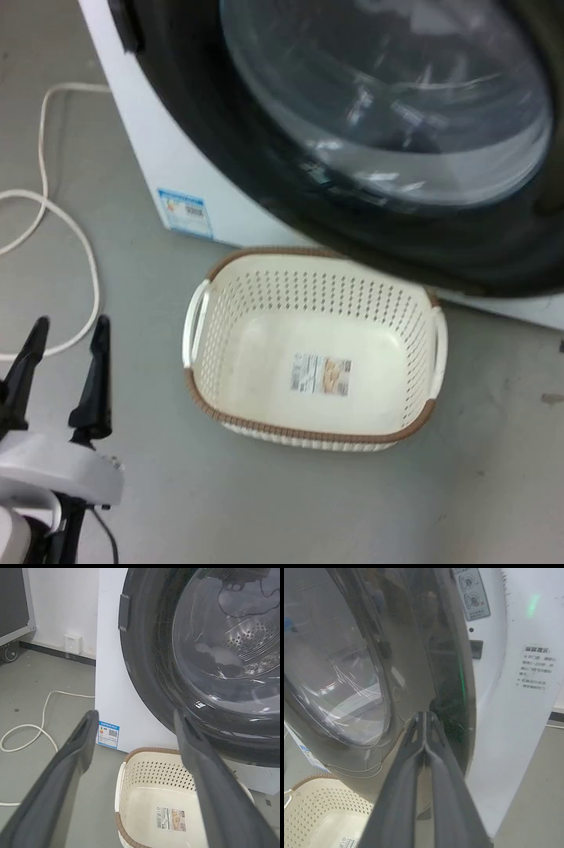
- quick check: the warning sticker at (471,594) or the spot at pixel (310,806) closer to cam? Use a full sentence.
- Depth-wise, of the warning sticker at (471,594) and the spot at pixel (310,806), the nearer is the warning sticker at (471,594).
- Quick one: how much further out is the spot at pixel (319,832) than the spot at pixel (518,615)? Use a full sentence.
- The depth gap between the spot at pixel (518,615) and the farther spot at pixel (319,832) is 12.9 in.
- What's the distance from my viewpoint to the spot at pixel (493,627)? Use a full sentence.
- From the viewpoint of this photo, the spot at pixel (493,627) is 8.0 in away.
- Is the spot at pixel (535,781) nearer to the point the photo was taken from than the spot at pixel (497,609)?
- no
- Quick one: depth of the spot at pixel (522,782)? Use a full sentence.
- The camera sees the spot at pixel (522,782) at a depth of 23.4 in.
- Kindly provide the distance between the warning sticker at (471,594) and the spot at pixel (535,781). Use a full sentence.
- From the warning sticker at (471,594) to the spot at pixel (535,781) it is 23.9 in.
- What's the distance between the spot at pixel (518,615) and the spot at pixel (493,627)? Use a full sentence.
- Between the spot at pixel (518,615) and the spot at pixel (493,627), the distance is 1.2 in.
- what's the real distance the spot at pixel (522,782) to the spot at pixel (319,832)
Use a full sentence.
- A string stretched from the spot at pixel (522,782) to the spot at pixel (319,832) would measure 23.8 in.
